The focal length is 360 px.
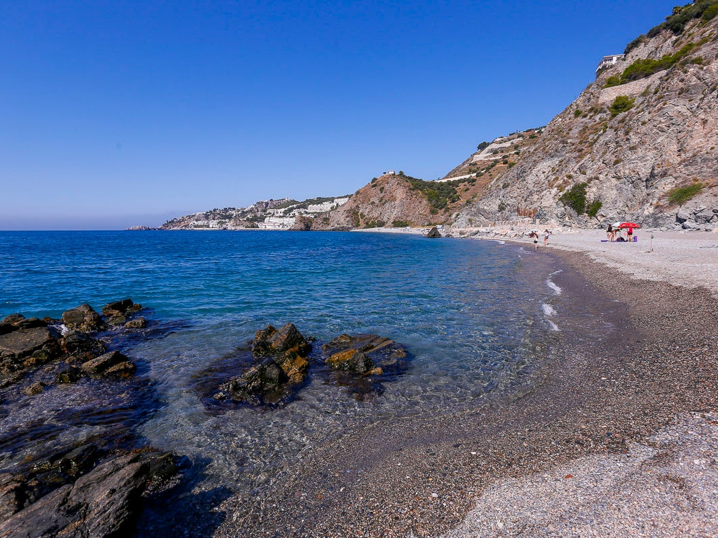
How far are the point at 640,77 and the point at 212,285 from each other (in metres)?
94.7

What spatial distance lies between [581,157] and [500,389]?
254 feet

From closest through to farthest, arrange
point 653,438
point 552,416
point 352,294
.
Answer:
point 653,438 → point 552,416 → point 352,294

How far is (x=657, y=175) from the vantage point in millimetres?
51418

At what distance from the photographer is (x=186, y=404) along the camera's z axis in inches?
382

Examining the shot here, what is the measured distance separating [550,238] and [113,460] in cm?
6472

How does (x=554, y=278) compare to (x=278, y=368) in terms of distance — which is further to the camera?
(x=554, y=278)

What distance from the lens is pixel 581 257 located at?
121 ft

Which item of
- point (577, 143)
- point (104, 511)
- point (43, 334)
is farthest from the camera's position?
point (577, 143)

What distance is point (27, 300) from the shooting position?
22.5 metres

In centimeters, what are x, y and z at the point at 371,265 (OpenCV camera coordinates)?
(136, -33, 4114)

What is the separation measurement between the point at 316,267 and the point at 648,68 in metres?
83.7

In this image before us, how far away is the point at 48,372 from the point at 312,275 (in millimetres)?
23091

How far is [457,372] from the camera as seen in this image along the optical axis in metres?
11.4

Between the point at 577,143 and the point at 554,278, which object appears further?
the point at 577,143

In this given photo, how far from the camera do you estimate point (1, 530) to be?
16.3 feet

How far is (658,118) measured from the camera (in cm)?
5413

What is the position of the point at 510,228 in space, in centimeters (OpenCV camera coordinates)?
(3293, -870, 7834)

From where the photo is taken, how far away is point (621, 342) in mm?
12585

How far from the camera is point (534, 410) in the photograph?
28.3ft

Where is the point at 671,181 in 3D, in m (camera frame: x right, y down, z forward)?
(41.75, -11.65, 48.59)

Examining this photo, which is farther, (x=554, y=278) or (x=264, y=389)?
(x=554, y=278)

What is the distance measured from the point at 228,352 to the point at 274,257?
40.2 metres
